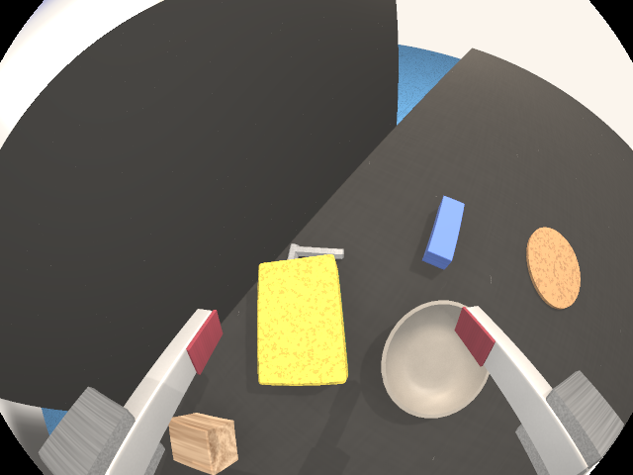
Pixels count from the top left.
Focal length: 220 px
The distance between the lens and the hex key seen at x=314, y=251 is 202 mm.
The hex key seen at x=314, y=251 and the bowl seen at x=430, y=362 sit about 139 mm from each other.
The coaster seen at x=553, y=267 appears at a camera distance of 142 mm.
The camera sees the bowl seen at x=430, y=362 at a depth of 141 mm.
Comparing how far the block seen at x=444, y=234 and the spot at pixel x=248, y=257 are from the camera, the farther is the spot at pixel x=248, y=257.
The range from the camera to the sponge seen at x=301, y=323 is 145 mm.
